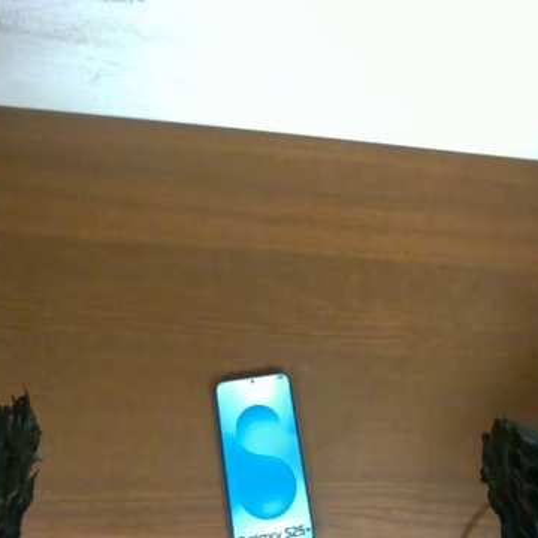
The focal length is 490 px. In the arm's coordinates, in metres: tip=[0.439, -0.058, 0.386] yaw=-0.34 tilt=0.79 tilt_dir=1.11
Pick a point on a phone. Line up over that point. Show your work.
Phone: pixel (271, 514)
Where the gripper would land: (214, 435)
Gap right in the image ≈ 0.054 m
Gap up in the image ≈ -0.069 m
Image right, in the arm's axes = (cos(yaw), sin(yaw)) = (cos(-0.34), sin(-0.34)) = (0.943, -0.333)
Image up, in the arm's axes = (-sin(yaw), cos(yaw)) = (0.333, 0.943)
Move = gap right · image right + gap up · image up = 0.054 · (0.943, -0.333) + (-0.069) · (0.333, 0.943) = (0.028, -0.083) m
Target = tip + move = (0.439, -0.058) + (0.028, -0.083) = (0.467, -0.141) m
Distance to move = √(0.028² + (-0.083)²) = 0.088 m
Already lined up (within 0.02 m)? 0.088 ≥ 0.02, so no
